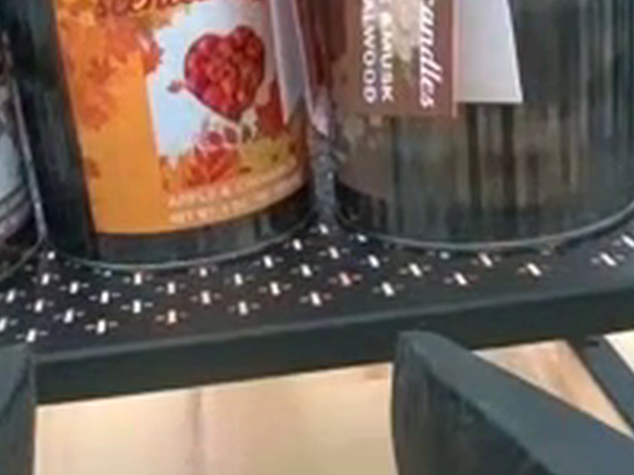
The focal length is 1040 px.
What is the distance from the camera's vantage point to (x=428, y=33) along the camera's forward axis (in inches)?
8.63

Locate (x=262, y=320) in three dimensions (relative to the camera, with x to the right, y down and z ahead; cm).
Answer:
(-1.3, 1.8, 22.9)

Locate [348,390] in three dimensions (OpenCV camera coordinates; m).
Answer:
(0.011, 0.066, 0.458)

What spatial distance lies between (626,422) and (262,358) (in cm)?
24.0

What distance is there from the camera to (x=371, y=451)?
0.423m

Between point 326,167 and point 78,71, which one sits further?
point 326,167

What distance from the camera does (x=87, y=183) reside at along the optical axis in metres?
0.248

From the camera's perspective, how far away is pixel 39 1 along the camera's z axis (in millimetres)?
231

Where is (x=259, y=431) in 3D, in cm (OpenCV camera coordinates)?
(-2.6, 8.1, 43.6)

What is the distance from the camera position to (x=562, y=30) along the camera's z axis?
23.6 centimetres

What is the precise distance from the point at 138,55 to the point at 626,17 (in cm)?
10.9

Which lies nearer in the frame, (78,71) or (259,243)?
(78,71)

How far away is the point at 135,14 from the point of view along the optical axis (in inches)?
9.01

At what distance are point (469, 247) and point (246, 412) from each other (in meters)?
0.221

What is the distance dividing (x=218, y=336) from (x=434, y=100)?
68 millimetres

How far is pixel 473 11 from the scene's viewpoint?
0.218 meters

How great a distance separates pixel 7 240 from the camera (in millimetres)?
253

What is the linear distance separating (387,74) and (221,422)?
0.816 ft

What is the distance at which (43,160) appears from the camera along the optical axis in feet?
0.837

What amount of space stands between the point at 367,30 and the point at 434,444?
0.146 m
